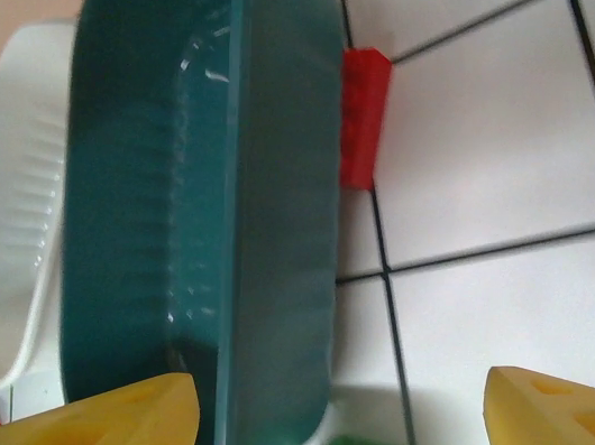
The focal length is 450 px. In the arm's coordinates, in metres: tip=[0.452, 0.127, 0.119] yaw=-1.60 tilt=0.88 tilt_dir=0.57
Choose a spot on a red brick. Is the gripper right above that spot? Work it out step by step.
Red brick: at (365, 114)
Spot straight below the gripper: (483, 361)
Gap right in the image ≈ -0.037 m
Gap up in the image ≈ 0.111 m
Image right, in the arm's axes = (cos(yaw), sin(yaw)) = (cos(-1.60), sin(-1.60)) = (-0.029, -1.000)
Image up, in the arm's axes = (-sin(yaw), cos(yaw)) = (1.000, -0.029)
Move = gap right * image right + gap up * image up = -0.037 * (-0.029, -1.000) + 0.111 * (1.000, -0.029) = (0.112, 0.034) m
Target = tip + move = (0.452, 0.127) + (0.112, 0.034) = (0.564, 0.161) m
Length of the move = sqrt(0.112^2 + 0.034^2) = 0.117 m
Lined up (within 0.02 m)? 0.117 >= 0.02, so no
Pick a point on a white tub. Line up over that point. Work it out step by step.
White tub: at (15, 214)
Spot straight below the gripper: (483, 361)
Gap right in the image ≈ -0.417 m
Gap up in the image ≈ 0.126 m
Image right, in the arm's axes = (cos(yaw), sin(yaw)) = (cos(-1.60), sin(-1.60)) = (-0.029, -1.000)
Image up, in the arm's axes = (-sin(yaw), cos(yaw)) = (1.000, -0.029)
Move = gap right * image right + gap up * image up = -0.417 * (-0.029, -1.000) + 0.126 * (1.000, -0.029) = (0.138, 0.413) m
Target = tip + move = (0.452, 0.127) + (0.138, 0.413) = (0.590, 0.540) m
Length of the move = sqrt(0.138^2 + 0.413^2) = 0.435 m
Lined up before moving (within 0.02 m)? 0.435 >= 0.02, so no
